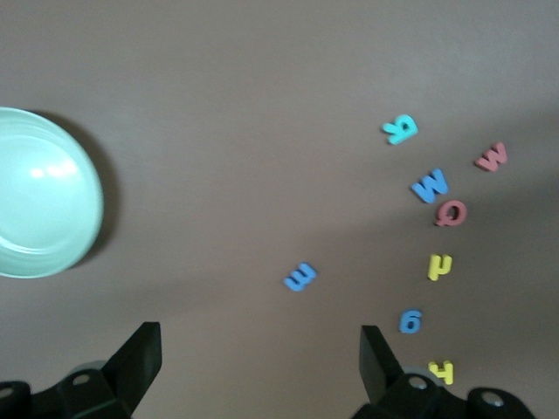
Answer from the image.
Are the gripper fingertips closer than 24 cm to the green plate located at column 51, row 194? no
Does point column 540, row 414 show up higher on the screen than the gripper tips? no
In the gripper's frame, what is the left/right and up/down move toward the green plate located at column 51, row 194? left: 27.0 cm, up: 6.4 cm
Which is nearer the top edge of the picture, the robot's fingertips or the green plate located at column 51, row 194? the green plate located at column 51, row 194
